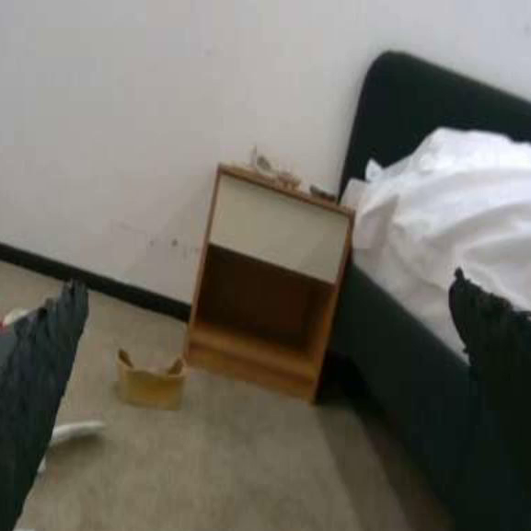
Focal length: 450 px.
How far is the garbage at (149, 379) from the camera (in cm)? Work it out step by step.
Real size ≈ 15.1 cm
Opposite edges: (117, 376), (183, 384)
Size in pixels = √((183 - 117)² + (384 - 376)²) = 66 px
Distance from the camera = focal length × real size / size in pixels = 450 × 15.1 / 66 = 103.0 cm
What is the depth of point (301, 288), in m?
1.550
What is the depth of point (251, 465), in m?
0.968
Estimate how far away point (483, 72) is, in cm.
146.6
